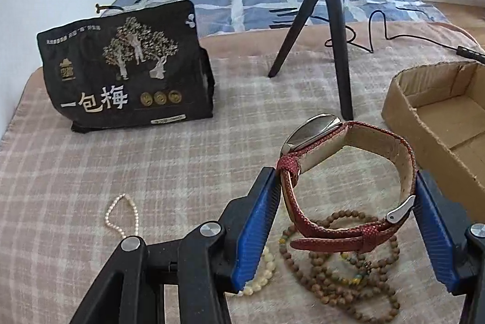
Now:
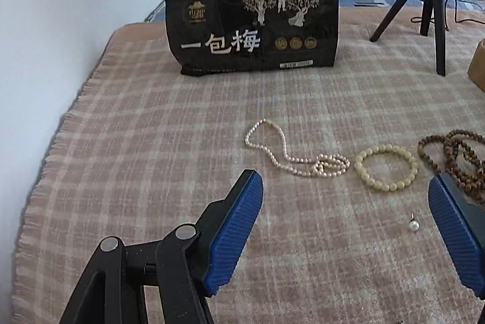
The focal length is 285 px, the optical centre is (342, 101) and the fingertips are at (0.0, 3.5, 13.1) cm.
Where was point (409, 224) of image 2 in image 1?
out of view
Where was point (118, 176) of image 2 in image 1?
[18, 243]
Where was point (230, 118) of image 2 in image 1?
[98, 189]
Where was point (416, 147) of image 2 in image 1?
[279, 238]
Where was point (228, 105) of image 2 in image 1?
[99, 172]
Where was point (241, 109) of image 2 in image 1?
[108, 177]
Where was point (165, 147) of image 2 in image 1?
[48, 218]
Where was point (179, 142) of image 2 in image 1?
[58, 214]
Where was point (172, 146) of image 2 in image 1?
[53, 218]
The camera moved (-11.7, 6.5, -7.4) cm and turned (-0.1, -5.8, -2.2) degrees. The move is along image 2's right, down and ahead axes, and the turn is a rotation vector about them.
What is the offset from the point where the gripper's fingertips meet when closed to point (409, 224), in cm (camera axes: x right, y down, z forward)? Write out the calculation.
In image 1: out of view, so can't triangulate
Depth: about 22.7 cm
Right of the camera: about 5.8 cm
Down from the camera: about 10.6 cm
Offset = (right, down, depth) - fingertips = (5.8, 10.6, 22.7) - (0.0, 3.5, 13.1) = (5.8, 7.1, 9.6) cm
If I closed now, would that point be between the fingertips? no
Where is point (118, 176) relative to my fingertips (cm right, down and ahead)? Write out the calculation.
In image 1: (18, 243)
Lens distortion: too large to triangulate
Depth: about 22.4 cm
Right of the camera: about -23.8 cm
Down from the camera: about 7.9 cm
Offset = (right, down, depth) - fingertips = (-23.8, 7.9, 22.4) - (0.0, 3.5, 13.1) = (-23.8, 4.4, 9.3) cm
If I closed now, would that point be between the fingertips? no
